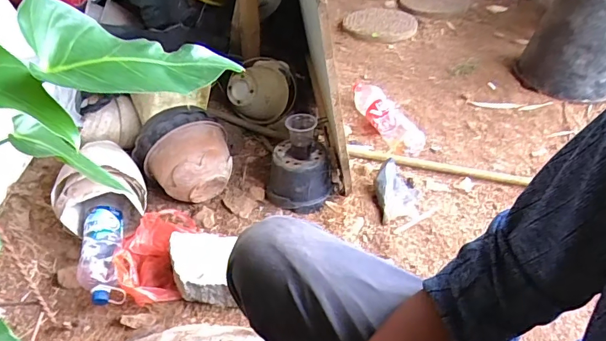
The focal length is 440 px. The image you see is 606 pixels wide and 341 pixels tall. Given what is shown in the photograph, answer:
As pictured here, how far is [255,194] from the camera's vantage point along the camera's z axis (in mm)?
1145

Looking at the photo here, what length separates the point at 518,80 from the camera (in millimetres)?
1476

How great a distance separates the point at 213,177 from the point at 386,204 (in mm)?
424

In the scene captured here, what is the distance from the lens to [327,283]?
43.8 cm

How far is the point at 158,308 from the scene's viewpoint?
90.4 cm

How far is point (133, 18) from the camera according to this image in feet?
4.846

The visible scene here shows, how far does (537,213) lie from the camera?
1.054 feet

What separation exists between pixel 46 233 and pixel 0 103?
847 millimetres

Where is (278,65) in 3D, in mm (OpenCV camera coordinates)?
(-79, -335, 1410)

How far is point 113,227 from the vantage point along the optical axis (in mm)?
973

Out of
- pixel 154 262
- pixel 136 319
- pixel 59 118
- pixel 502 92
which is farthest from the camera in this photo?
pixel 502 92

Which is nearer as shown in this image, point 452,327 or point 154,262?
point 452,327

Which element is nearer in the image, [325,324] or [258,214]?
[325,324]

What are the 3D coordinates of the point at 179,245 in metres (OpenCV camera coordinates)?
(-0.260, 0.158, 0.922)

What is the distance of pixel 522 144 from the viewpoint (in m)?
1.285

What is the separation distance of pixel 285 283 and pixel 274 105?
0.966 meters

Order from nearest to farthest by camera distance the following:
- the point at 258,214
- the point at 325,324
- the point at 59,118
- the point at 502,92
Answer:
the point at 59,118
the point at 325,324
the point at 258,214
the point at 502,92

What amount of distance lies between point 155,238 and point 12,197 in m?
0.393

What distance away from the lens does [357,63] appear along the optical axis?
5.327 ft

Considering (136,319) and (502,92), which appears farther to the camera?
(502,92)

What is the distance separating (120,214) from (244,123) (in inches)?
18.46

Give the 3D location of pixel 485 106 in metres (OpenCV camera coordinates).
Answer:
(0.587, -0.207, 1.427)

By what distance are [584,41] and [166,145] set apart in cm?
120.3
